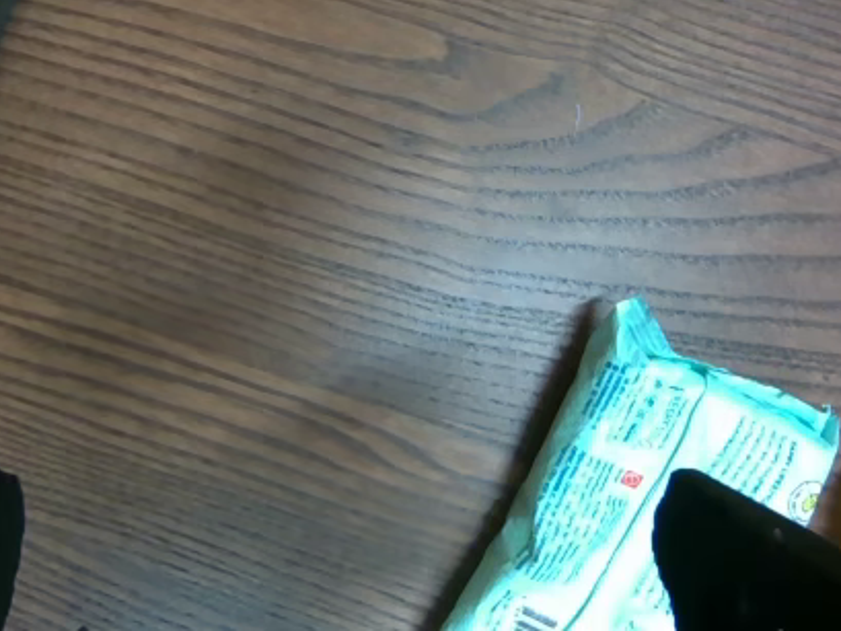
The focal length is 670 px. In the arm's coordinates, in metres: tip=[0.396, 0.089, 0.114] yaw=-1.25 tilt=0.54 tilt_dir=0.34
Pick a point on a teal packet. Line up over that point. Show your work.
Teal packet: pixel (661, 414)
Where the gripper would land: (333, 400)
Gap right in the picture ≈ 0.091 m
Gap up in the picture ≈ 0.000 m
Picture right, in the arm's axes = (cos(yaw), sin(yaw)) = (cos(-1.25), sin(-1.25)) = (0.315, -0.949)
Picture up, in the arm's axes = (-sin(yaw), cos(yaw)) = (0.949, 0.315)
Move = gap right * picture right + gap up * picture up = 0.091 * (0.315, -0.949) + 0.000 * (0.949, 0.315) = (0.029, -0.086) m
Goal = tip + move = (0.396, 0.089) + (0.029, -0.086) = (0.425, 0.003) m
Distance to move = sqrt(0.029^2 + (-0.086)^2) = 0.091 m
Lined up before moving (within 0.02 m)? 0.091 >= 0.02, so no
